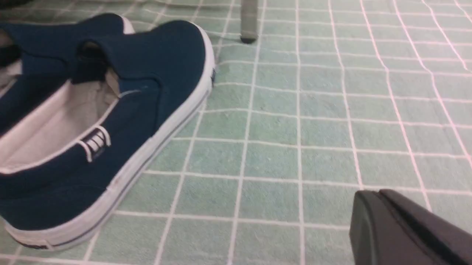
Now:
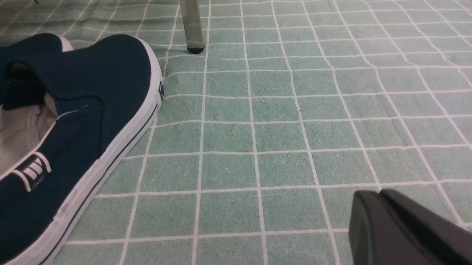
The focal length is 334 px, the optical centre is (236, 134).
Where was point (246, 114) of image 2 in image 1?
[292, 108]
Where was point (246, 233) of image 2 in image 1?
[284, 223]
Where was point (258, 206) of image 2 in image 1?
[298, 199]
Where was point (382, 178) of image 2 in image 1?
[428, 184]
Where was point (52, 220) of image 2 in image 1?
[105, 190]
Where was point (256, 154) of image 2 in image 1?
[300, 147]
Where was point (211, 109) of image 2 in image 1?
[258, 99]
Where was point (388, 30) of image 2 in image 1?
[449, 34]
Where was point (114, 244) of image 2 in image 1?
[158, 218]
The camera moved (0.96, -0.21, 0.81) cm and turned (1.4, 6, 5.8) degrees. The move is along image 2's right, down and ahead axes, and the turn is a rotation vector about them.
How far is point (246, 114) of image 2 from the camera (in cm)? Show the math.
Match in image 1: (292, 108)
Lens distortion: small
Without the rotation = (292, 108) rotated by (-1.4, -6, -5.8) degrees = (254, 113)
Disparity in x = 254 - 246 = 8 px, too small to triangulate
Depth by eye ≈ 34.0 cm
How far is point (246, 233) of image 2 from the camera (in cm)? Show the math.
Match in image 1: (284, 223)
Lens distortion: small
Without the rotation = (284, 223) rotated by (-1.4, -6, -5.8) degrees = (258, 227)
Disparity in x = 258 - 246 = 12 px
Pixels from centre = 258 - 236 = 22 px
Depth = (focal length · move right - pixels from centre · move ahead) / disparity = (334 · 0.96 - 22 · 0.81) / 12 = (320.64 - 17.82) / 12 = 302.82 / 12 = 25.2 cm
